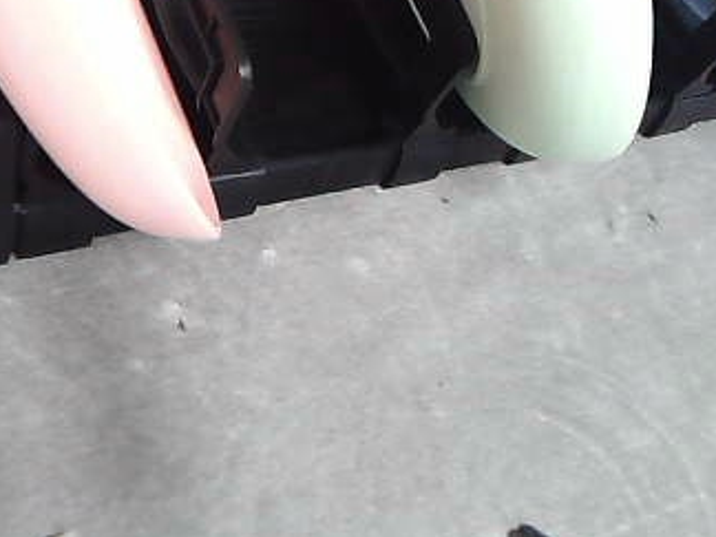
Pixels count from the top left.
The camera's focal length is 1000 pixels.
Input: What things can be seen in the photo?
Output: A pink object, a pale green object, a black slotted holder and a grey speckled surface
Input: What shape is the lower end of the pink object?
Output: Tapered to a point
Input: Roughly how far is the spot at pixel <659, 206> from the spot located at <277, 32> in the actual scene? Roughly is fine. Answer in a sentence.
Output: The real-world distance between the spot at pixel <659, 206> and the spot located at <277, 32> is approximately 18 cm.
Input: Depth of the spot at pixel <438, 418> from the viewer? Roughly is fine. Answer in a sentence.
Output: The estimated depth of the spot at pixel <438, 418> from the camera is 35 cm.
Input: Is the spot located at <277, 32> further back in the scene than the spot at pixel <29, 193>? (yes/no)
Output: Yes.
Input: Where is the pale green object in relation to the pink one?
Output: The pale green object is to the right of the pink one.
